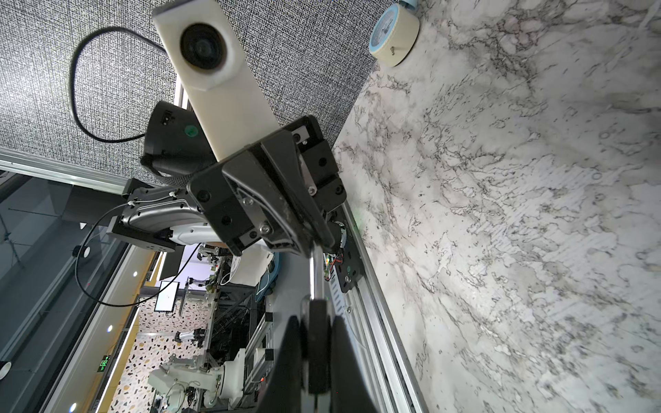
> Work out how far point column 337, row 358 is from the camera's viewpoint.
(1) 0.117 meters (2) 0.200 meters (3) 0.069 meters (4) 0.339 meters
(3) 0.069 meters
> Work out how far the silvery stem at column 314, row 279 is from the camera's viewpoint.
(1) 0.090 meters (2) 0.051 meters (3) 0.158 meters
(1) 0.090 meters
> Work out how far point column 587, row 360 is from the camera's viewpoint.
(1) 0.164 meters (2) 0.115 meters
(1) 0.164 meters
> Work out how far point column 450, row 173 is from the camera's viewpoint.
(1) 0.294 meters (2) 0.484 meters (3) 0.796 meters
(1) 0.294 meters
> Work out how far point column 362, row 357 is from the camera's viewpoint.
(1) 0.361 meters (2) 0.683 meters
(1) 0.361 meters
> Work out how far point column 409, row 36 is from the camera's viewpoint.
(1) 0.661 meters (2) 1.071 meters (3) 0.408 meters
(3) 0.408 meters
